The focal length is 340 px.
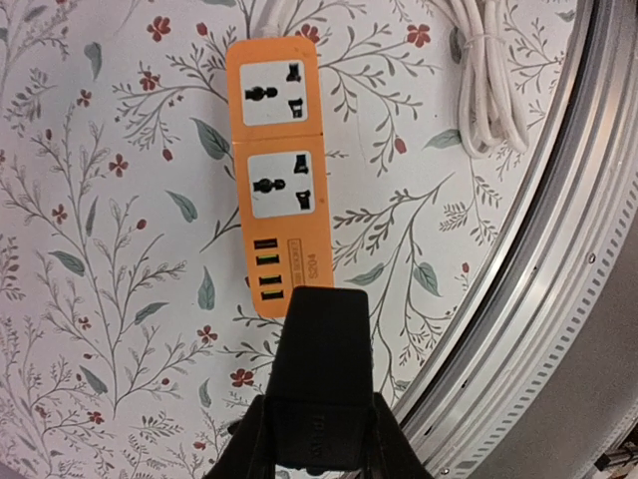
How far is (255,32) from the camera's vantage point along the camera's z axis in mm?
183

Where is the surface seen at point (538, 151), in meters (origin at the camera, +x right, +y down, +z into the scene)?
(0.175, -0.065, 0.223)

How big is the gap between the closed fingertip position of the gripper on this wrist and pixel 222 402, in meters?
0.193

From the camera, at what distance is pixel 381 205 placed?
0.720ft

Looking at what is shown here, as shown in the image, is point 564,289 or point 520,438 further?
point 520,438

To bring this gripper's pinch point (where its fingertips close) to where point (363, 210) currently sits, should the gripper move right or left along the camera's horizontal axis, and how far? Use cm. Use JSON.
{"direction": "right", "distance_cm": 3.0}

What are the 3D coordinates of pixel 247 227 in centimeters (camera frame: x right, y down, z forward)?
(-3.7, -0.4, 18.3)

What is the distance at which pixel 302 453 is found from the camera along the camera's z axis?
77 mm

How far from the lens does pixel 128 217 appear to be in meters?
0.203

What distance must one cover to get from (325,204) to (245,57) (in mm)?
91

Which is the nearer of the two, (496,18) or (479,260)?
(496,18)

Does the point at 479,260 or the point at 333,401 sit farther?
the point at 479,260

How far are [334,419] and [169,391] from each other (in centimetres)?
22.8

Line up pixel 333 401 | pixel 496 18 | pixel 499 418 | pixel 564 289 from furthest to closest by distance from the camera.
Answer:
pixel 499 418, pixel 564 289, pixel 496 18, pixel 333 401

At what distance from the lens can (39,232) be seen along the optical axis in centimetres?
19.7

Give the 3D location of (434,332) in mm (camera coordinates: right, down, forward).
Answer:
(93, 78, 251)

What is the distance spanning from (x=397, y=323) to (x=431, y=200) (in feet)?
0.310

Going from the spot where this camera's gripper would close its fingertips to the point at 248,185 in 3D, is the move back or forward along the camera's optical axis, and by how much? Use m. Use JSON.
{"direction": "forward", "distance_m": 0.085}

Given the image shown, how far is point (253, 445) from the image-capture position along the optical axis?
2.65 inches

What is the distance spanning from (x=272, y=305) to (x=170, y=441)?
0.640 ft

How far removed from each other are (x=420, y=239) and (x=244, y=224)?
12.1 cm

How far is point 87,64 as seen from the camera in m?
0.173

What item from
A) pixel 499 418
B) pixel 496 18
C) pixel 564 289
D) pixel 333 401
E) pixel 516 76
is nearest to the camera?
pixel 333 401

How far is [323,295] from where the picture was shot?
108mm

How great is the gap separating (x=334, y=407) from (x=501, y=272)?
23.3 cm

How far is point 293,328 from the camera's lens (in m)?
0.092

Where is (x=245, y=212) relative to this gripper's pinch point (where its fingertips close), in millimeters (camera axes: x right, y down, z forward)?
(-38, -65, 88)
